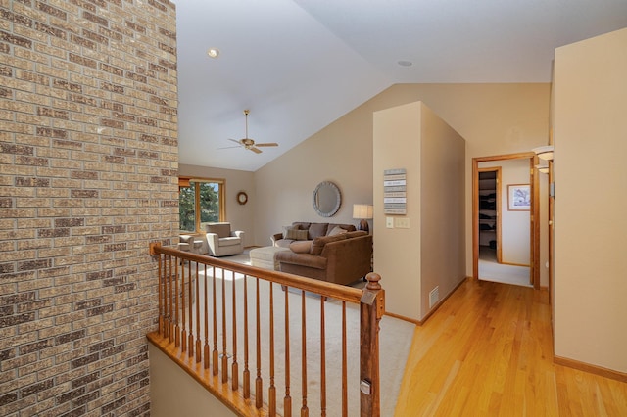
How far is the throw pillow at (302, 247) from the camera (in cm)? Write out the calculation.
Opposite edges: (289, 246), (311, 246)
True size ≈ 33.2 cm
Size in the image = 311 - 289 = 22 px
Focal length ≈ 300 px
Distance = focal length * true size / size in the image = 300 * 33.2 / 22 = 452.7 cm
